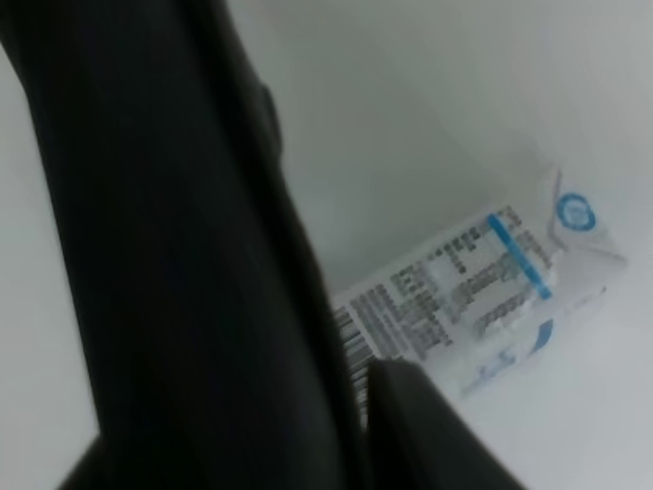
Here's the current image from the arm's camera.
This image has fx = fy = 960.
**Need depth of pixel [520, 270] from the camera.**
Roughly 294 millimetres.

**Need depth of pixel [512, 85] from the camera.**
Roughly 385 millimetres.

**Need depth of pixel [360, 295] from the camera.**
Roughly 299 millimetres.

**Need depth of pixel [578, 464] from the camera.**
Roughly 337 millimetres.

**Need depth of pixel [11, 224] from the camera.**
Roughly 383 millimetres.

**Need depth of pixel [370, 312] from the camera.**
Roughly 296 millimetres.

